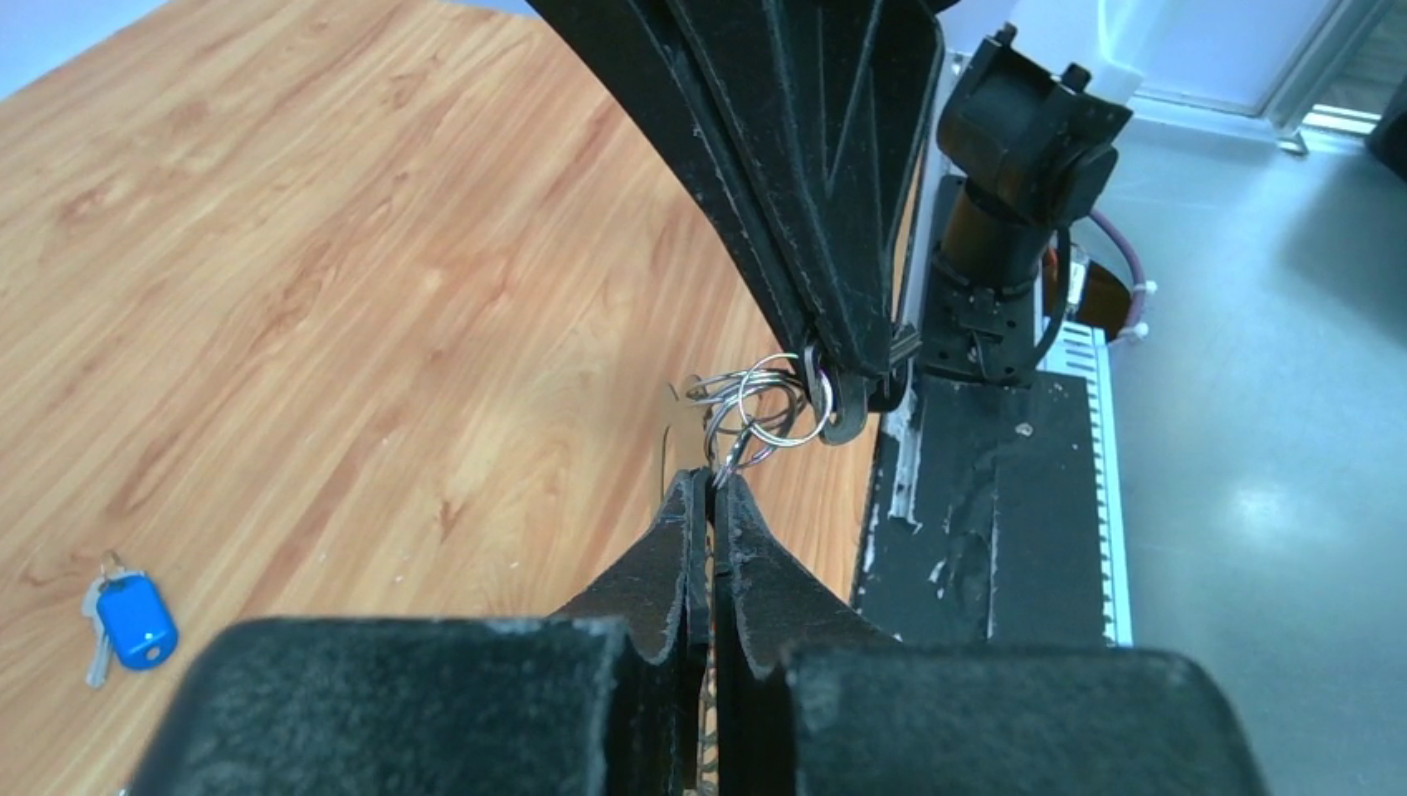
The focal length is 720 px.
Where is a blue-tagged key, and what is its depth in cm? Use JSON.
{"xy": [133, 629], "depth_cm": 31.3}
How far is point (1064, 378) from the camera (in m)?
0.433
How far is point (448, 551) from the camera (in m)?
0.350
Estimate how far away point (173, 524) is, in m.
0.350
